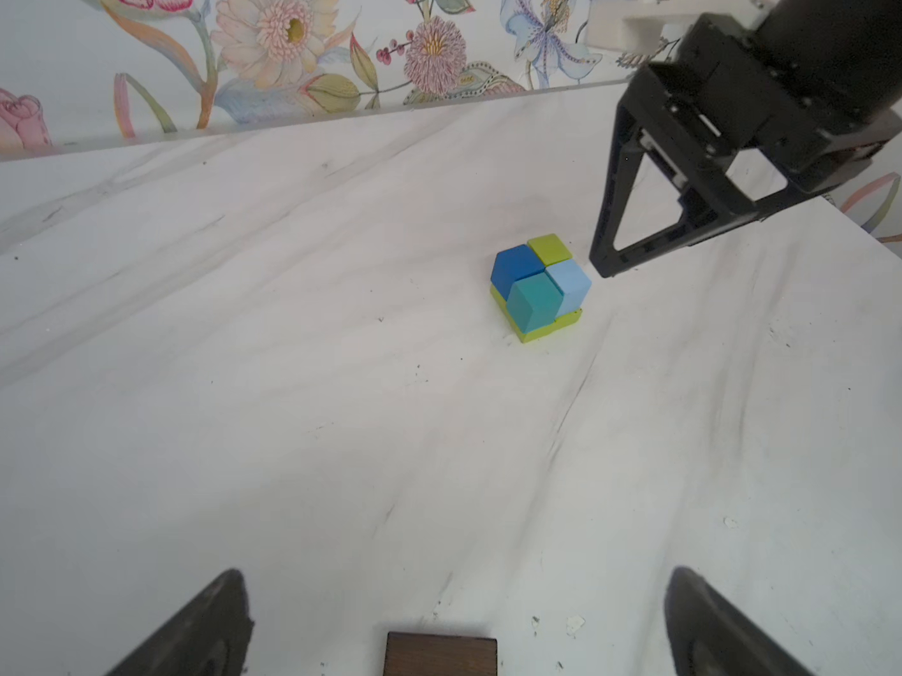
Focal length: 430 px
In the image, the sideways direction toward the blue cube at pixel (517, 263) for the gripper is right.
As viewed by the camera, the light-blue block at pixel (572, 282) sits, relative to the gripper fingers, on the right.
